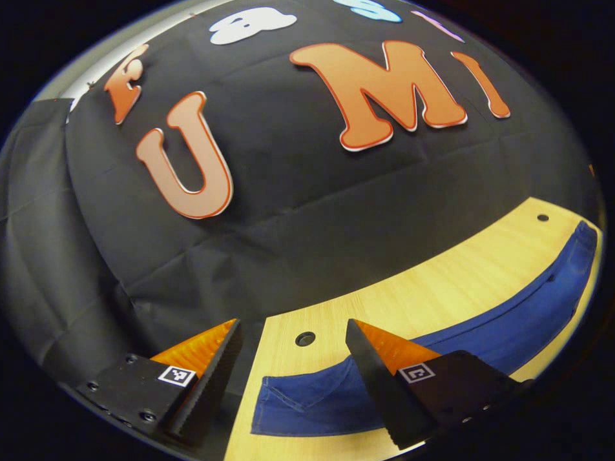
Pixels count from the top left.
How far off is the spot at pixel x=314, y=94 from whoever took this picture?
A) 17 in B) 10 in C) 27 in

B

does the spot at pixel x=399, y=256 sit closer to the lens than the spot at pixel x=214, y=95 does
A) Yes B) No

B

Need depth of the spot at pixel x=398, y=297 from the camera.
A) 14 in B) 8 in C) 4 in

A

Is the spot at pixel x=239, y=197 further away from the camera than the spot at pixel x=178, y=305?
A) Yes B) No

B

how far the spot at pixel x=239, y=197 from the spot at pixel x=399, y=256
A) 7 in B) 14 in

B

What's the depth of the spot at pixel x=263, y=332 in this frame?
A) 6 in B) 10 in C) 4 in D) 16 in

D

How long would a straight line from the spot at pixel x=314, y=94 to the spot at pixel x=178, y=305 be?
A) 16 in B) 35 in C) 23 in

C

